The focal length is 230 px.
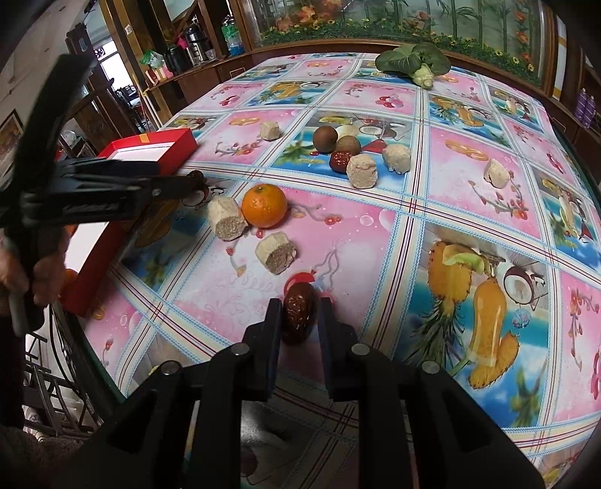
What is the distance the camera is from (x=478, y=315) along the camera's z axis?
0.343 feet

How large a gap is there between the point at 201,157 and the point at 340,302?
0.785 ft

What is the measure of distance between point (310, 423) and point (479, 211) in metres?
0.190

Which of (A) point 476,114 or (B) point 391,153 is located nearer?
(B) point 391,153

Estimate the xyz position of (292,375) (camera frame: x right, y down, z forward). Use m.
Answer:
(-0.003, 0.067, 0.109)

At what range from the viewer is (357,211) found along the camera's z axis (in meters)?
0.163

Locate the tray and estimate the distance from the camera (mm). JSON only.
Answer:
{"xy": [180, 145], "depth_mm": 241}

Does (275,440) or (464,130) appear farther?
(464,130)

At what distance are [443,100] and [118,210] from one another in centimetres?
43.0

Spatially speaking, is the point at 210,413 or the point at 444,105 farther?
the point at 444,105

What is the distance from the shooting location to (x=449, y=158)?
180mm

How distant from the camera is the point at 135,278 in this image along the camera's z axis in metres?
0.167

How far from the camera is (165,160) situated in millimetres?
225

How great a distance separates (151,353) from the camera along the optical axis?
0.126 m

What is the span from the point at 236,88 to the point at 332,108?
27.7 cm

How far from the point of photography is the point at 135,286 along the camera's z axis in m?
0.163

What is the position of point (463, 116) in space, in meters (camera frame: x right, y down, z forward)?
(0.235, -0.186, 0.225)

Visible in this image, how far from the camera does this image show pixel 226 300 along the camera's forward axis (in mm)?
142
